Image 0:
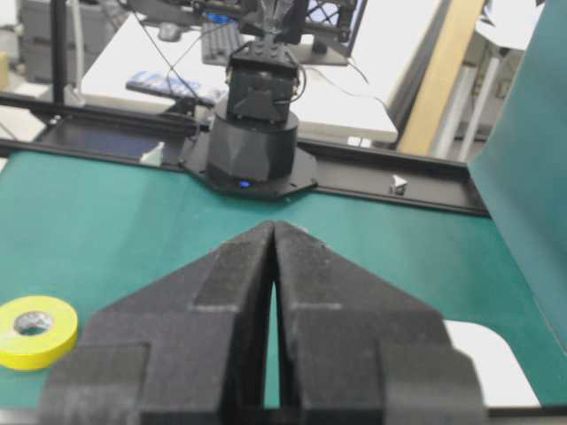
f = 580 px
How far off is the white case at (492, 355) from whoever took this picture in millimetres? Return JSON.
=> {"result_mm": 546}
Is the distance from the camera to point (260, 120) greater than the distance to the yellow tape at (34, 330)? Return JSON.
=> {"result": true}
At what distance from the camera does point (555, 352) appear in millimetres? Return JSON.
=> {"result_mm": 611}
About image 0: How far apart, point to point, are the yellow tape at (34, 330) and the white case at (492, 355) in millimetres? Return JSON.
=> {"result_mm": 422}
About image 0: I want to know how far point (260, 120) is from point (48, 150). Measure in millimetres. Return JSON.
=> {"result_mm": 300}
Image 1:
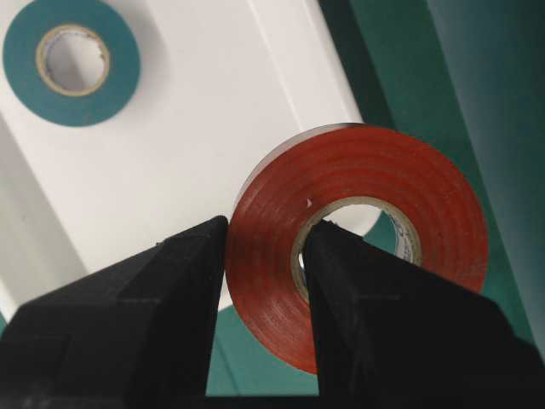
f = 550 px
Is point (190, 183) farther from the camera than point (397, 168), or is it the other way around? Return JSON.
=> {"result": "point (190, 183)"}
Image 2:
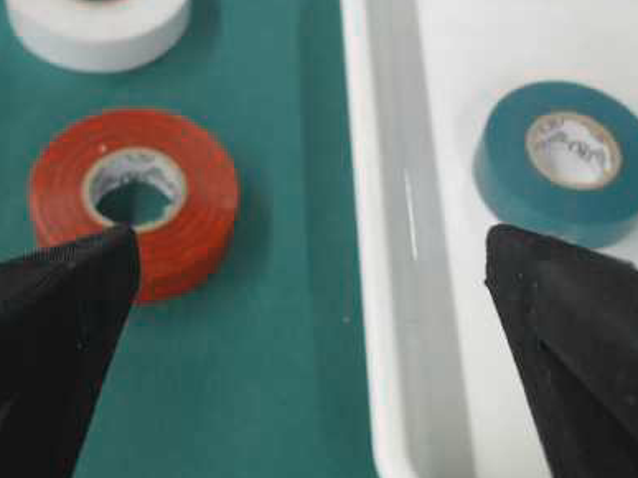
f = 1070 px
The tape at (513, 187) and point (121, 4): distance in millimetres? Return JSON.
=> {"result_mm": 169}
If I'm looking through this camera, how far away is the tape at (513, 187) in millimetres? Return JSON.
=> {"result_mm": 394}
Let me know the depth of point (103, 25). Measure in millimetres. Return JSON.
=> {"result_mm": 415}
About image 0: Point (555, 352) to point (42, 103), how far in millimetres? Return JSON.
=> {"result_mm": 816}
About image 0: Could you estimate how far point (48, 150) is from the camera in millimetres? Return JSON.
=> {"result_mm": 802}
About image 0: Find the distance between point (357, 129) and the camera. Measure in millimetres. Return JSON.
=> {"result_mm": 1195}
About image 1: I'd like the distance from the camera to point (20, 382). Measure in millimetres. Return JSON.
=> {"result_mm": 79}
